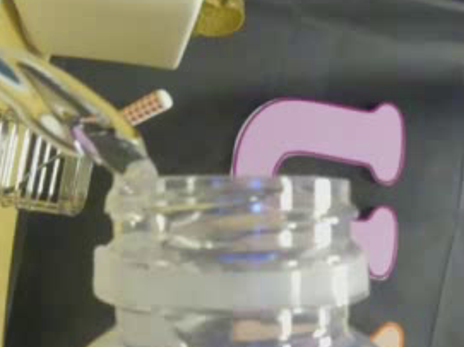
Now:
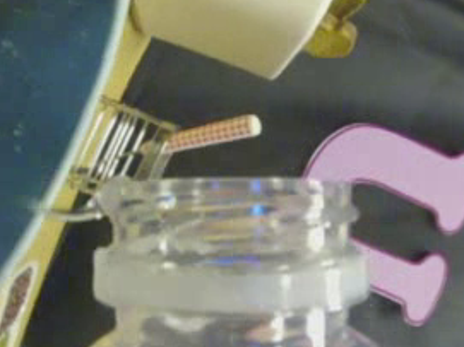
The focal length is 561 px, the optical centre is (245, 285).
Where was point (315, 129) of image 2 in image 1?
[235, 113]
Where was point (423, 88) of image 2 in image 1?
[325, 51]
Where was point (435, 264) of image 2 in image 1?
[383, 216]
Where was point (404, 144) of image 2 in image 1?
[323, 109]
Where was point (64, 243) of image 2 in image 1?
[18, 276]
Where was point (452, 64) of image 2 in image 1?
[343, 22]
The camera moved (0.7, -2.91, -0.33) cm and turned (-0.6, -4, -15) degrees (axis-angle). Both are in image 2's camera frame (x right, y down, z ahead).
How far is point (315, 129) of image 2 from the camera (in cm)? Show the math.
Same point in image 1: (235, 113)
Lens distortion: too large to triangulate
Depth by eye ≈ 83.5 cm
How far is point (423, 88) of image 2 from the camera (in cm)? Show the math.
Same point in image 1: (325, 51)
Lens distortion: too large to triangulate
Depth by eye ≈ 85.3 cm
